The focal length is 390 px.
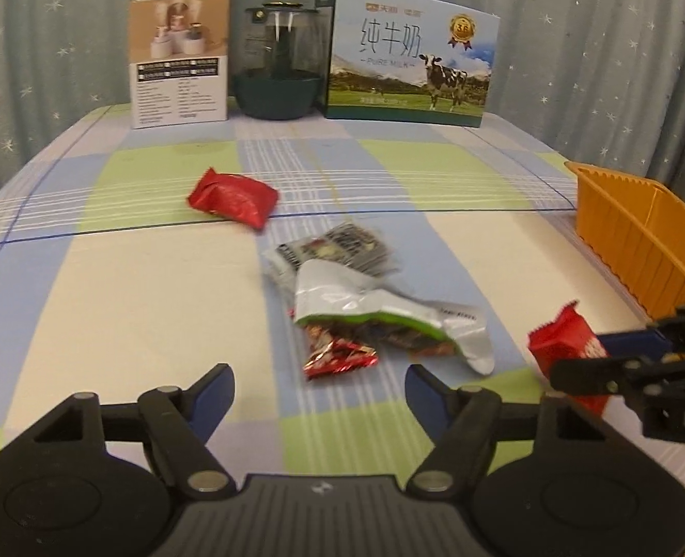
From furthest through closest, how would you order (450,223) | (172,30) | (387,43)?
(387,43) > (172,30) > (450,223)

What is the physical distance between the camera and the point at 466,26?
47.9cm

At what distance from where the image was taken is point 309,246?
240 mm

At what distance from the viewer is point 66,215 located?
0.27 meters

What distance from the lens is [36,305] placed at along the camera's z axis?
0.19 m

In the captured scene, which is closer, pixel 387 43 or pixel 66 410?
pixel 66 410

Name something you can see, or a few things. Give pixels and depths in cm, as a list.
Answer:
- torn silver-and-green snack bag (378, 306): 18.8 cm
- checked tablecloth (125, 286): 22.0 cm
- small shiny red wrapper (338, 358): 18.2 cm

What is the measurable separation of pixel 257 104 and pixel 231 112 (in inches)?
2.25

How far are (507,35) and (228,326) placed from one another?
2.838 feet

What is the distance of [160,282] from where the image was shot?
0.744 ft

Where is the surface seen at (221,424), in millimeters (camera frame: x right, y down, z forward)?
(-55, 67, 161)

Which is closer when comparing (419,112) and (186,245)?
(186,245)

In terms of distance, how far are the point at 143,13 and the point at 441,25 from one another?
41.6 cm

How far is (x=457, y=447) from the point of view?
0.07 m

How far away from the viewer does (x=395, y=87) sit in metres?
0.52

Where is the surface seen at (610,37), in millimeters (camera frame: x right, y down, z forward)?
(784, -683, 738)

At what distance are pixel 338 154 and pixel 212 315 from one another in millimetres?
265

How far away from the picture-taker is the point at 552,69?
74.6 centimetres
